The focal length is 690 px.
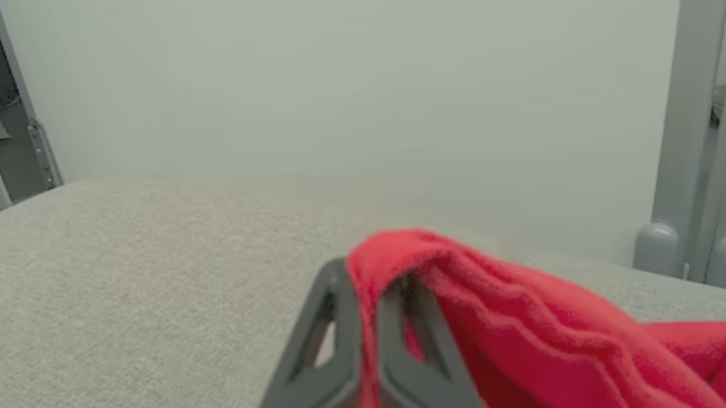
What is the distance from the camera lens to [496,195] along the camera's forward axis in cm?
75.5

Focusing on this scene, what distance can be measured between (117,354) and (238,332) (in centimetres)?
6.5

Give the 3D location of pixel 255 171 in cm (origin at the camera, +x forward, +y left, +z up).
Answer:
(92.1, 14.3, 4.3)

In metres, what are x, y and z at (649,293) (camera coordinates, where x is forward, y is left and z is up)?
(0.388, -0.159, -0.050)

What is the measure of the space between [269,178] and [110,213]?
1.348 ft

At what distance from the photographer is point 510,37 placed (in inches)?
26.30

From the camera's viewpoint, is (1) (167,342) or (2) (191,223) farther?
(2) (191,223)

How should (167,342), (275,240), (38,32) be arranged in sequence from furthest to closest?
(38,32)
(275,240)
(167,342)

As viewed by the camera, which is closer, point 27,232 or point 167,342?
point 167,342

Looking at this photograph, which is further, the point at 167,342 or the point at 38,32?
the point at 38,32

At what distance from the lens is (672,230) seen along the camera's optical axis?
67.2cm

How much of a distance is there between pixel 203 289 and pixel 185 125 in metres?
0.593

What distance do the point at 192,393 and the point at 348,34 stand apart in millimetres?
514

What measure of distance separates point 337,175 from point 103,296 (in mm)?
476

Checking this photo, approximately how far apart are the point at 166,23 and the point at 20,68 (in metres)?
0.324

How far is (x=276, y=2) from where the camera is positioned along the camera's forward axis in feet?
2.576

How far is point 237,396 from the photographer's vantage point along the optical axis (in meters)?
0.323

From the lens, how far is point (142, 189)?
555 mm

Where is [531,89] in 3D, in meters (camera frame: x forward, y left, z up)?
(0.681, -0.164, 0.112)

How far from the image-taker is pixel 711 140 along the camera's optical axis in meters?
0.623

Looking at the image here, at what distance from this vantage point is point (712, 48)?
0.588 metres

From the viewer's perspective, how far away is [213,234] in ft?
1.524

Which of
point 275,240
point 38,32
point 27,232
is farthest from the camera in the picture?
point 38,32
